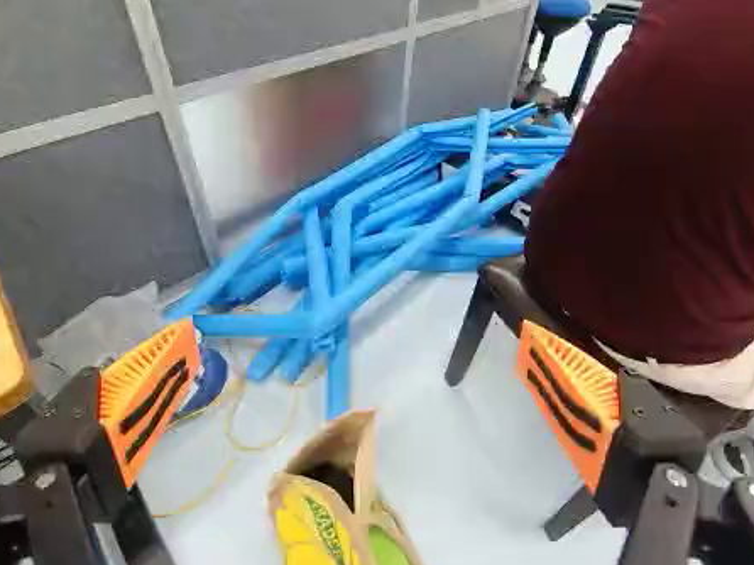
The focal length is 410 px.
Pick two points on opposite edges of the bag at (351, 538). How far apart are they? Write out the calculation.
Actual size: about 22.2 cm
Opposite edges: (285, 561), (400, 522)
Apparent size = sqrt((400 - 285)^2 + (561 - 522)^2) = 121 px
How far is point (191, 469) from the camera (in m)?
0.94
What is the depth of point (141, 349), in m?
0.15
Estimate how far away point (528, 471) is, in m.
0.94
